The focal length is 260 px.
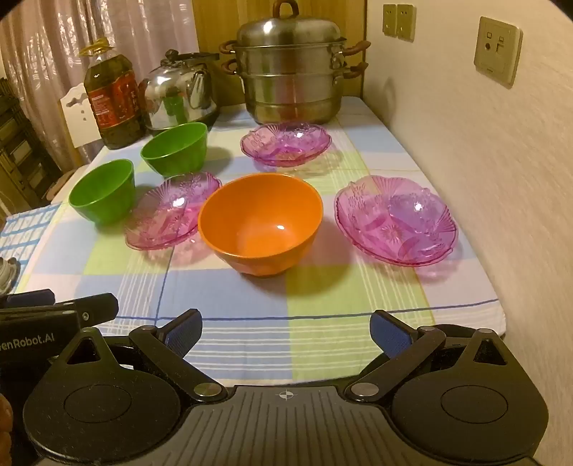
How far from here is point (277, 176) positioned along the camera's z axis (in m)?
0.37

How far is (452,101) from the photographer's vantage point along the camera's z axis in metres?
0.35

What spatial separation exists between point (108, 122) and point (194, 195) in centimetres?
46.7

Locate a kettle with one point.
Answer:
[179, 95]

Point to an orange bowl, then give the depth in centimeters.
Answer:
(260,222), 38.8 centimeters

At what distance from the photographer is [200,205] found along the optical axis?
45.4 centimetres

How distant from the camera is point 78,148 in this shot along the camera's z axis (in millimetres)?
1364

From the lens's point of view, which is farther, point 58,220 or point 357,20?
point 357,20

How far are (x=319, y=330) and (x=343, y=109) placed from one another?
0.67m

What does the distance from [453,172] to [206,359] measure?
0.48 m

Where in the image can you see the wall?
(484,161)

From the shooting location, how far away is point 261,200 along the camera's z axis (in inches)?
15.03

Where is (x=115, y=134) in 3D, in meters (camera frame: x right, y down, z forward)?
(-0.508, -0.335, 0.638)

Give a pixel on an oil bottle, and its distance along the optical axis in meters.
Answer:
(113, 97), 0.556 meters

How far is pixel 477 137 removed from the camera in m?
0.31

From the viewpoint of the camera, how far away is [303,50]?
0.47 meters

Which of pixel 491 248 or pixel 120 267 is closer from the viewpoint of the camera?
pixel 491 248

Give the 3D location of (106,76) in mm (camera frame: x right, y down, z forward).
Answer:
(-491, -468, 503)

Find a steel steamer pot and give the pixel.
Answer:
(292, 68)

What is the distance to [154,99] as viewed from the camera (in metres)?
0.59

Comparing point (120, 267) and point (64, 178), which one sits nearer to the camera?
point (120, 267)

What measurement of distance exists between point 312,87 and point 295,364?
0.56 metres
